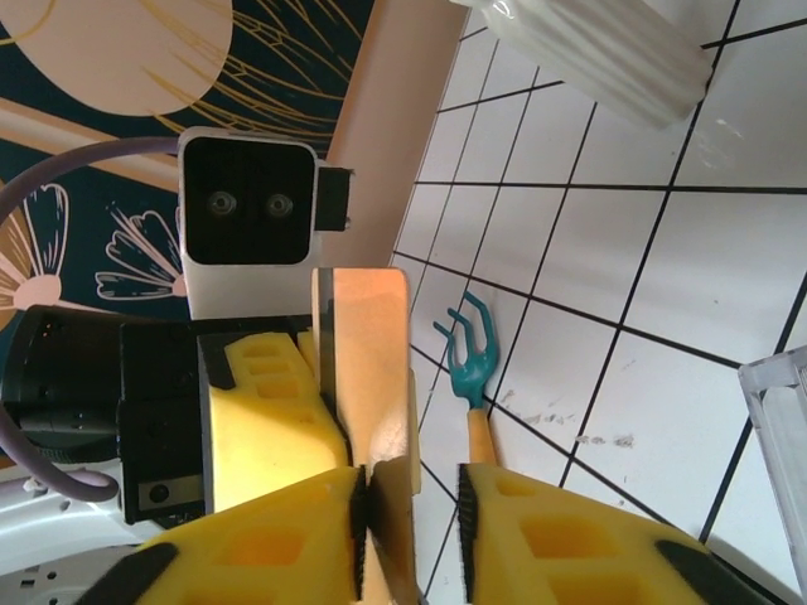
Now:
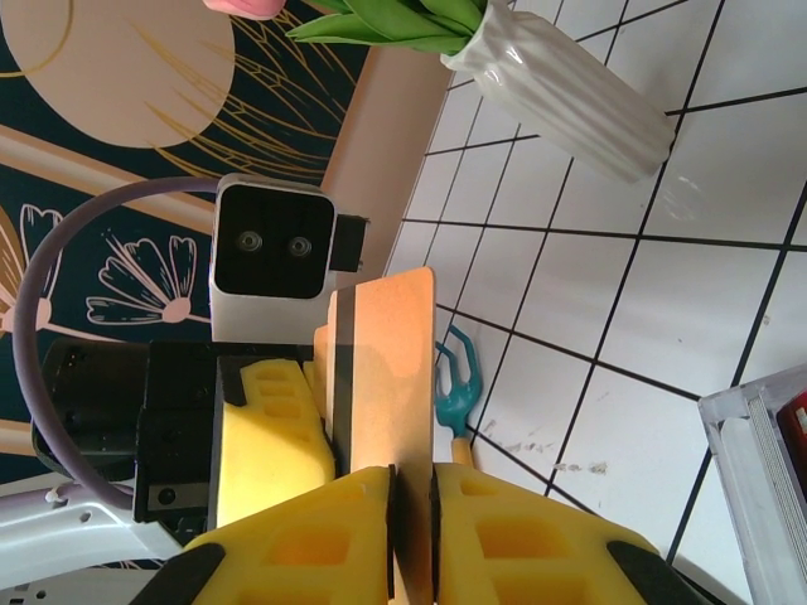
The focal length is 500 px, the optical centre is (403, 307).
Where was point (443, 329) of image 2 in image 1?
[457, 296]
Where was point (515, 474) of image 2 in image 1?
[534, 447]
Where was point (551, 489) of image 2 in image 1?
[573, 463]
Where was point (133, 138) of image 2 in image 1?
[131, 105]
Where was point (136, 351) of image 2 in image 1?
[117, 326]
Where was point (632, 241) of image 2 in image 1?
[661, 193]
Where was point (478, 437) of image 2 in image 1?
[495, 409]
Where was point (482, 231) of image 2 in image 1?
[497, 190]
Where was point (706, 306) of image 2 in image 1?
[747, 263]
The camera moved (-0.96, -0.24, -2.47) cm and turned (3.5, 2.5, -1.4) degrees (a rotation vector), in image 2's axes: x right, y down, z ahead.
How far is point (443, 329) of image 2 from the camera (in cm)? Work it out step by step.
Match in image 1: (457, 296)
Lens distortion: small
Corrected for the turn = (457, 296) rotated by (-3.5, -2.5, 1.4) degrees = (435, 328)
Shift in x = 435 - 443 = -8 px, too small to triangulate
Depth by eye ≈ 56.1 cm
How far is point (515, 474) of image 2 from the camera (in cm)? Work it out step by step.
Match in image 1: (534, 447)
Lens distortion: small
Corrected for the turn = (534, 447) rotated by (-3.5, -2.5, 1.4) degrees = (509, 482)
Shift in y = 482 - 474 = 8 px, too small to triangulate
Depth by eye ≈ 41.3 cm
